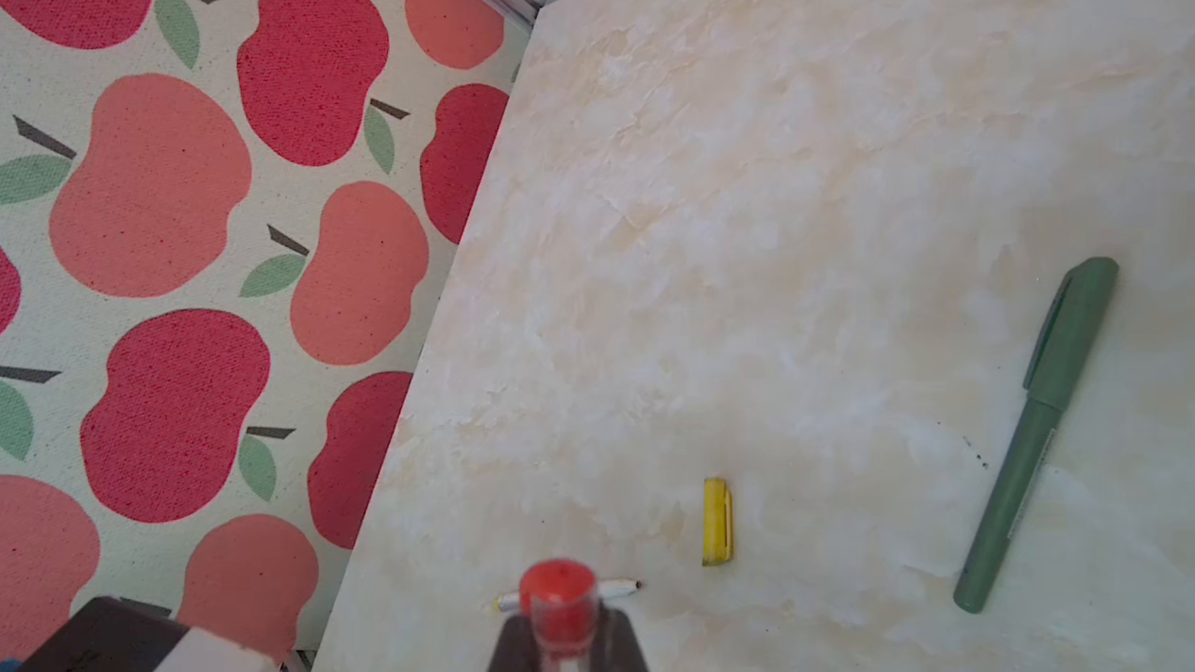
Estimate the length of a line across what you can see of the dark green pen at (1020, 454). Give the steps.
Physical size ≈ 14.0 cm
Edges: (960, 607), (1098, 257)
Size in the image = sqrt((1098 - 960)^2 + (607 - 257)^2) = 376 px
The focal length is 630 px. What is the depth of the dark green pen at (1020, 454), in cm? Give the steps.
Depth = focal length * physical size / size in the image = 630 * 14.0 / 376 = 23.5 cm
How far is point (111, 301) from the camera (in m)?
0.55
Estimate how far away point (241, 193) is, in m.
0.61
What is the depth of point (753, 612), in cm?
31.2
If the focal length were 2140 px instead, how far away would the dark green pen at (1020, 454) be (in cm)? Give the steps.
Depth = focal length * physical size / size in the image = 2140 * 14.0 / 376 = 79.7 cm
